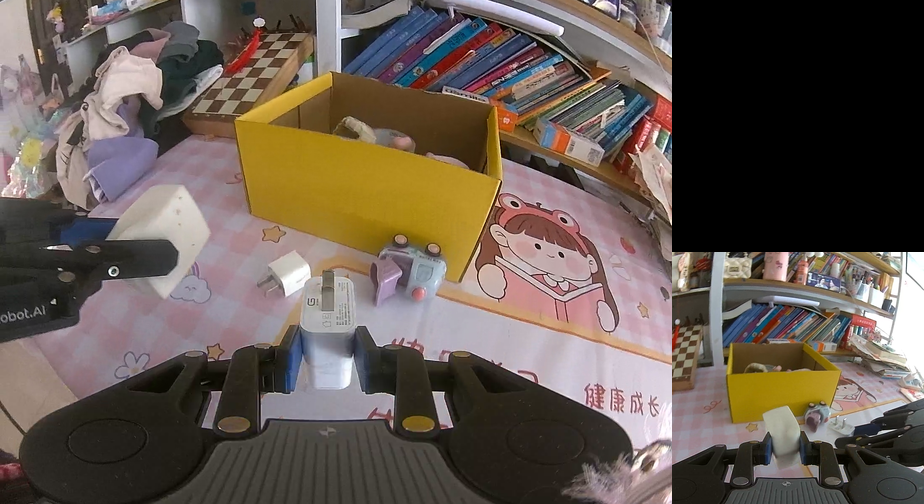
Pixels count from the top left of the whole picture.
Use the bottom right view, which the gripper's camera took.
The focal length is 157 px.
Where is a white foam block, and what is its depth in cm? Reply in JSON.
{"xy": [782, 430], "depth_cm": 13.7}
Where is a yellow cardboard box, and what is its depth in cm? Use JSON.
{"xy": [780, 390], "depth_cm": 31.1}
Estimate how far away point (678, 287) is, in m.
0.302
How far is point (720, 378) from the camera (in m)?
0.477
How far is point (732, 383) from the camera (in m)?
0.271
